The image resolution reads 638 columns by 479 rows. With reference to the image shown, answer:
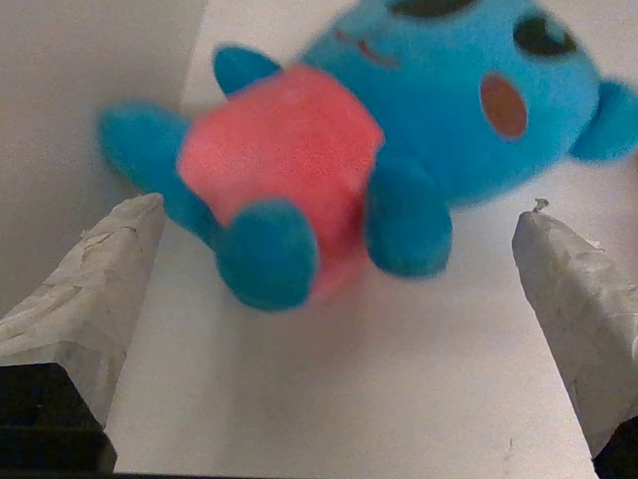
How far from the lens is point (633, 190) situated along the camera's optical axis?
0.776 feet

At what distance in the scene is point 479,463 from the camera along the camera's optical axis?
7.27 inches

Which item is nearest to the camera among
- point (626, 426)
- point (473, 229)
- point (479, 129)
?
point (626, 426)

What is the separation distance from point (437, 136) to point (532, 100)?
0.111ft

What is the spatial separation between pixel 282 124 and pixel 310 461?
129 millimetres

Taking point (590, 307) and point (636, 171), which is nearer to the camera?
point (590, 307)

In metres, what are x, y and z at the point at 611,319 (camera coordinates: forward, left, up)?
(0.100, -0.059, -0.016)

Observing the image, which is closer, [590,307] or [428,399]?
[590,307]

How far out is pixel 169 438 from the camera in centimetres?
19.2

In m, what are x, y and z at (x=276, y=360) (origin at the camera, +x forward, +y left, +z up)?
(0.206, 0.019, -0.052)

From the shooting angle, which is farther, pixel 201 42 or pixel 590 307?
pixel 201 42

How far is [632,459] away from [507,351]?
4.64 inches

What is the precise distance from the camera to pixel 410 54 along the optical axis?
0.537 feet

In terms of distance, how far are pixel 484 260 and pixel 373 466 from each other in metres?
0.10

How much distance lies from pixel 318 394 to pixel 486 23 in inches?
6.08

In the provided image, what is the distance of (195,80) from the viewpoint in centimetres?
25.6

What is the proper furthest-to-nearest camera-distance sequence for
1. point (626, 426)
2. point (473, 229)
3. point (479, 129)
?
1. point (473, 229)
2. point (479, 129)
3. point (626, 426)

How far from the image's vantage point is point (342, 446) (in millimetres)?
189

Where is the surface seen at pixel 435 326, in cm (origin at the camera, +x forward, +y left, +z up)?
(21.0, -5.0, -3.8)

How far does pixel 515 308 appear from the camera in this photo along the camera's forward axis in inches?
8.36

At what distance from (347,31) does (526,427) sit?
0.545ft

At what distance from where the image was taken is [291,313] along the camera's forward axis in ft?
0.71

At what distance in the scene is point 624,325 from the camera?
98 millimetres
